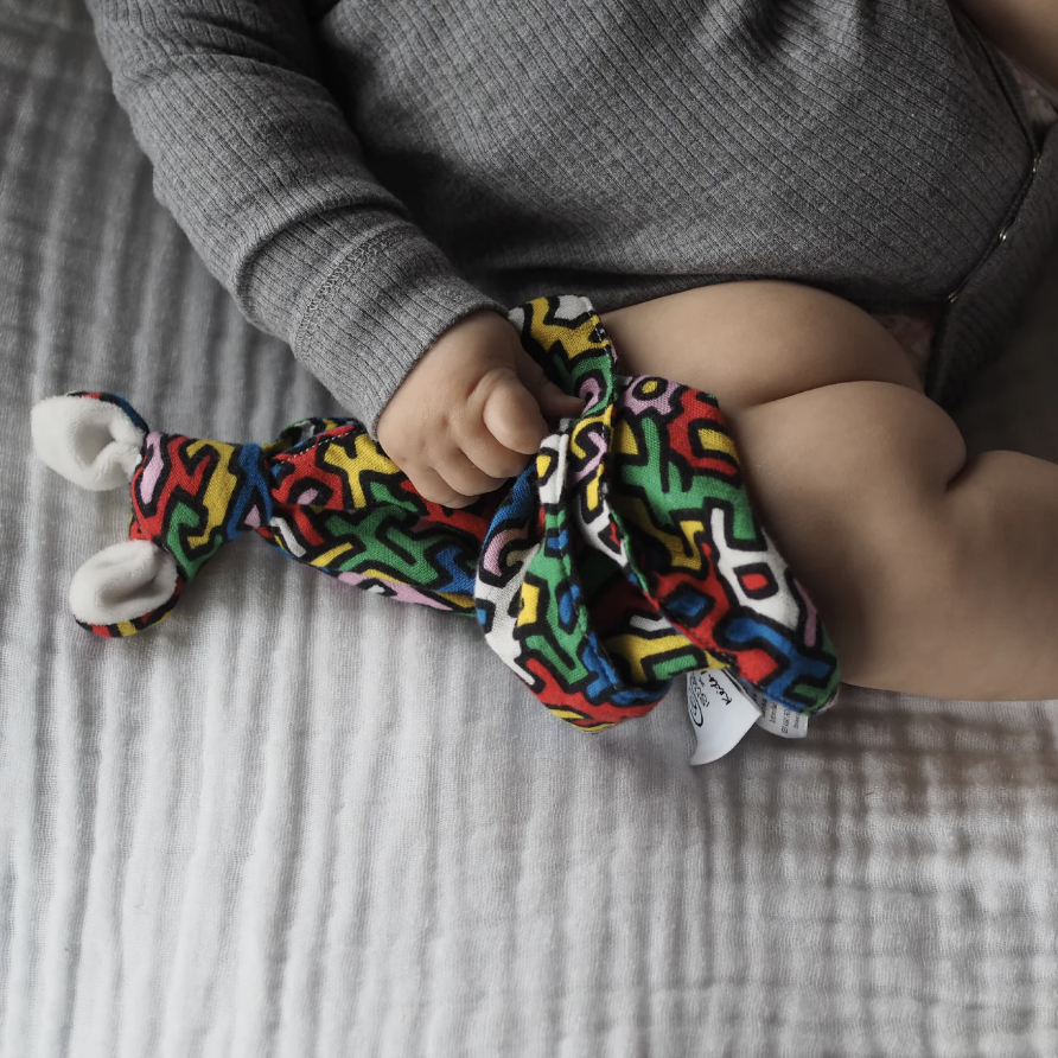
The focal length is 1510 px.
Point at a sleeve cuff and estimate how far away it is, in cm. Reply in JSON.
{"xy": [380, 317], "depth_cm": 45.2}
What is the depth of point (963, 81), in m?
0.467
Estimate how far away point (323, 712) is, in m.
0.465
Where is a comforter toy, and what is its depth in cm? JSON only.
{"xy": [512, 556], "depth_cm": 44.3}
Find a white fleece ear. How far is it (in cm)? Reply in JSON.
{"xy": [87, 441], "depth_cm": 47.7}
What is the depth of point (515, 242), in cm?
51.5
